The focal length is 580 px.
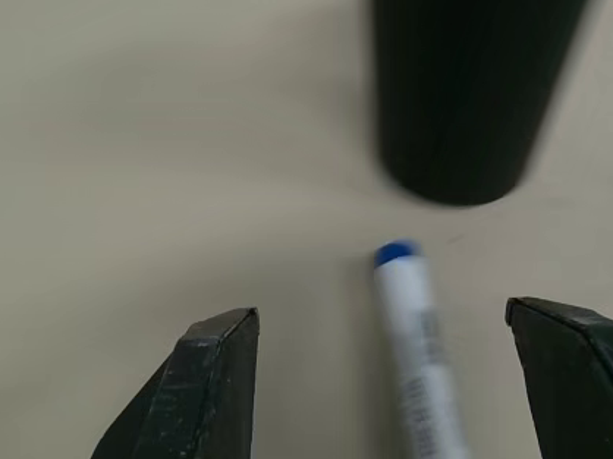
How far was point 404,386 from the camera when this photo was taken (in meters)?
0.153

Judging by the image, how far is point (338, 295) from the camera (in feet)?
0.592

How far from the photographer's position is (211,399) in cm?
6.9

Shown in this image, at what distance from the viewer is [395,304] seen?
16.8 centimetres

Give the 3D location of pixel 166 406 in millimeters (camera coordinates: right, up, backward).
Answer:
(-17, -21, -68)

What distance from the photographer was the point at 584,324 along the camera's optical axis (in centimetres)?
7.8

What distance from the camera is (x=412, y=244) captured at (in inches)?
7.51

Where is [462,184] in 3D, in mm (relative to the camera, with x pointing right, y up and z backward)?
(52, 15, -192)

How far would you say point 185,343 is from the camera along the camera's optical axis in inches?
3.08

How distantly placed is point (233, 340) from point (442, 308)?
4.12 inches

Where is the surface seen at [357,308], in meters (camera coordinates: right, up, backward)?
(0.016, -0.024, -0.177)

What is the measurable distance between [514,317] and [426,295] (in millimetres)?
64

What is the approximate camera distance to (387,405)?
15.8 cm

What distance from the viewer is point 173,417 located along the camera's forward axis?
6.6 centimetres
